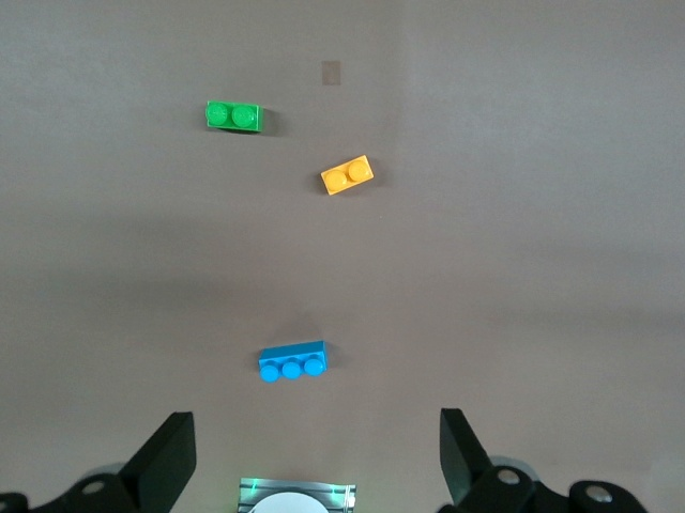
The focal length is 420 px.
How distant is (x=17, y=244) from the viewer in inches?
22.92

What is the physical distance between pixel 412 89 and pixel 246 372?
0.48 m

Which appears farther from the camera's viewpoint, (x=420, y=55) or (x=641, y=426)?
(x=641, y=426)

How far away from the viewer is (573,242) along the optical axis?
607mm

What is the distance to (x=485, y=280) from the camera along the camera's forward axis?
2.027ft

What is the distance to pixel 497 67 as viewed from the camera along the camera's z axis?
544mm

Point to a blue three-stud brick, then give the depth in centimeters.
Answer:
(291, 362), 59.0 centimeters

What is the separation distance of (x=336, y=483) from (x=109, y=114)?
0.67 m

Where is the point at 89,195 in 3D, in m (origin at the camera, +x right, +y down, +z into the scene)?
(-0.354, -0.091, 0.569)

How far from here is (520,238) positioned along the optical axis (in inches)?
23.77

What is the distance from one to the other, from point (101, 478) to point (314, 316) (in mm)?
520

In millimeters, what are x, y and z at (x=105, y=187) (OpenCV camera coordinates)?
(-331, -101, 567)

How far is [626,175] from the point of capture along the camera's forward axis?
58.4cm

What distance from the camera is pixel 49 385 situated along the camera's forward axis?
63.8 cm

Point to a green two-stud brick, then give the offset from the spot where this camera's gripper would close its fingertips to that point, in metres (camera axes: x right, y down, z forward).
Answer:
(233, 113), offset (-0.125, -0.241, 0.336)

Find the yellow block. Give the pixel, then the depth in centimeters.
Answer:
(348, 174), 52.5 centimeters

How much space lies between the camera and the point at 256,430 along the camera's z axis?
2.202 feet

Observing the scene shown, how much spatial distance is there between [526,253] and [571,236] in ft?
0.23

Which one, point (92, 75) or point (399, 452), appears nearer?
point (92, 75)

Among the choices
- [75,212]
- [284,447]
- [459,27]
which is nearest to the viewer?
[459,27]
